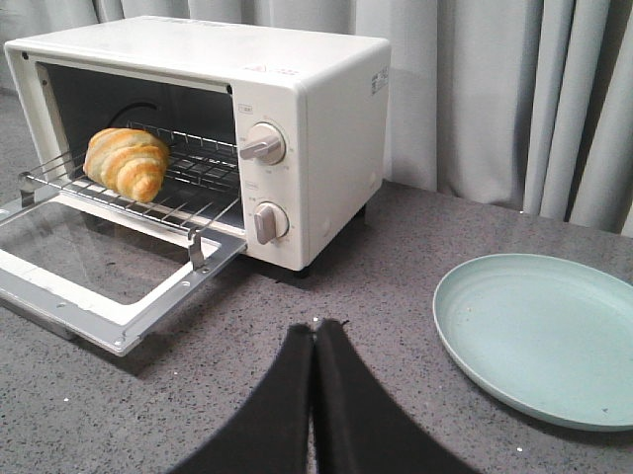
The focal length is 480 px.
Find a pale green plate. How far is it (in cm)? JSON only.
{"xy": [535, 326], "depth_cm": 44.1}
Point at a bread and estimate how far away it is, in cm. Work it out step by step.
Pixel: (126, 158)
Edge pixels: (88, 149), (164, 173)
Apparent size = sqrt((164 - 88)^2 + (173 - 149)^2) = 80 px
Real size ≈ 8.2 cm
Depth = focal length * real size / apparent size = 480 * 8.2 / 80 = 49.2 cm
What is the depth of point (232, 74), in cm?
41.3
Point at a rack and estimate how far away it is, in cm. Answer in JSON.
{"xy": [199, 193], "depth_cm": 60.4}
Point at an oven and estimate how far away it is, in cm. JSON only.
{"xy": [269, 116], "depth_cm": 40.4}
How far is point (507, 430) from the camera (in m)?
0.353
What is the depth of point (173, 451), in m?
0.339
